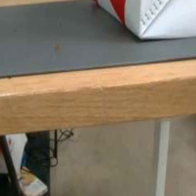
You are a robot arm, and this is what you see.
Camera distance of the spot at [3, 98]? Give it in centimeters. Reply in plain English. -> Looking through the camera, the spot at [3, 98] is about 16.8 centimeters away.
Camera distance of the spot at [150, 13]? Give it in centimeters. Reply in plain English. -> Looking through the camera, the spot at [150, 13] is about 24.1 centimeters away.
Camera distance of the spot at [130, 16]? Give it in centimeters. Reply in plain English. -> Looking through the camera, the spot at [130, 16] is about 26.2 centimeters away.
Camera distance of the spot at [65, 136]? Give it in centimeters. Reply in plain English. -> Looking through the camera, the spot at [65, 136] is about 172.7 centimeters away.
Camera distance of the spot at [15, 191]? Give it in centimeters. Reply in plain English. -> Looking through the camera, the spot at [15, 191] is about 120.6 centimeters away.
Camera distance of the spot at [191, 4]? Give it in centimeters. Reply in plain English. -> Looking through the camera, the spot at [191, 4] is about 24.7 centimeters away.
